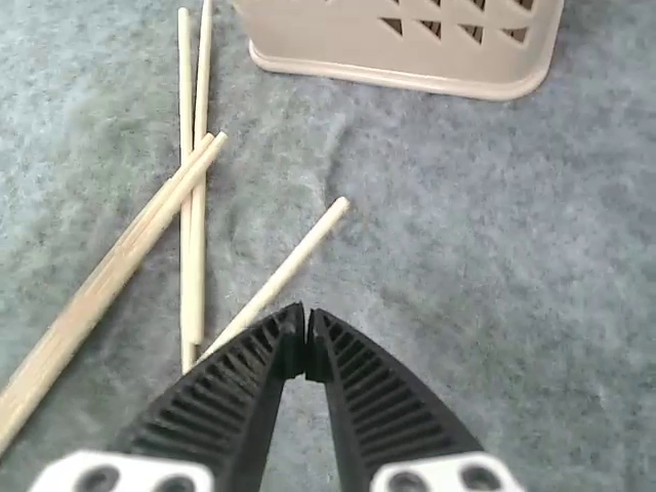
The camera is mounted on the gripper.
Q: What's the distance to pixel <332, 358> from the camera position? Tell me briefly.
A: Pixel <332, 358> sits about 11.0 cm away.
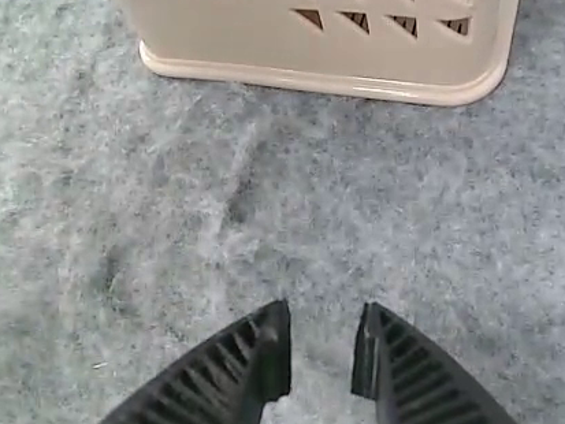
Q: What's the distance to pixel <81, 309> from the camera position? Tell me briefly.
A: Pixel <81, 309> sits about 20.5 cm away.
